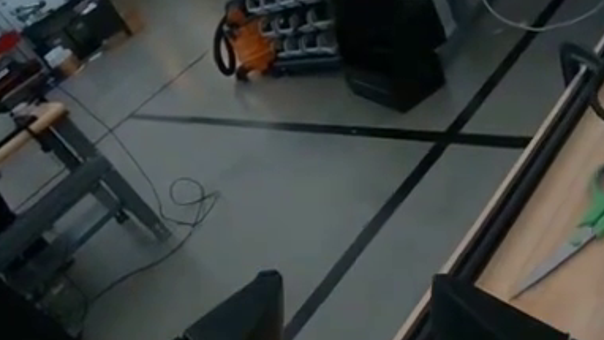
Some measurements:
the surface at (419, 193) or the surface at (252, 29) nearer to camera
The surface at (419, 193)

distance from camera to the surface at (280, 158), in centimetres?
Approx. 278 cm

please estimate depth for the surface at (171, 198)
[centimetres]
Approx. 305 cm

How far is the surface at (52, 127) from where the picture was taken, in centimetres?
Approx. 230 cm

